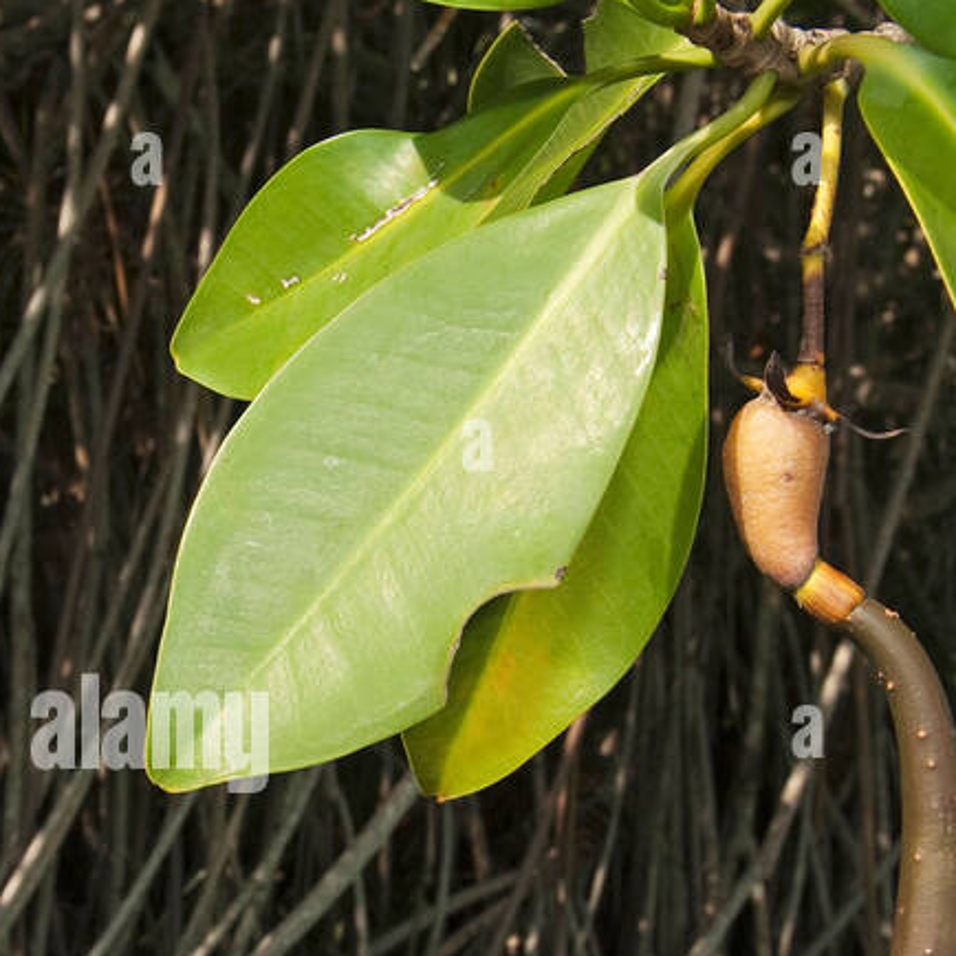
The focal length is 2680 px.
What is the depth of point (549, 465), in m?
0.472
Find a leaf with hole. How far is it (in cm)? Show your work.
Location: (408, 485)
Endpoints: (161, 783), (648, 183)
Span in pixels = √((648 − 161)² + (783 − 183)²) = 773 px
Real span ≈ 13.8 cm
Depth = focal length × real span ÷ span in pixels = 2680 × 13.8 ÷ 773 = 47.8 cm
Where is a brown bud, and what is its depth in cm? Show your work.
Location: (776, 485)
Endpoints: (763, 395), (789, 589)
Span in pixels = √((789 − 763)² + (589 − 395)²) = 196 px
Real span ≈ 3.3 cm
Depth = focal length × real span ÷ span in pixels = 2680 × 3.3 ÷ 196 = 45.1 cm
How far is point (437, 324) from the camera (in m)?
0.491
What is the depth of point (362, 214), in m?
0.595
